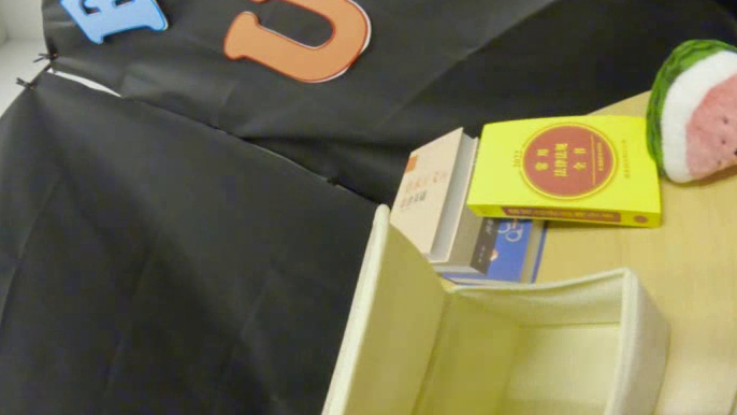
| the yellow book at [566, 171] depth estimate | 41.5 centimeters. |
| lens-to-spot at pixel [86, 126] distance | 78.2 centimeters. |
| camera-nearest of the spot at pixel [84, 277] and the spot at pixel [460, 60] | The spot at pixel [460, 60]. |
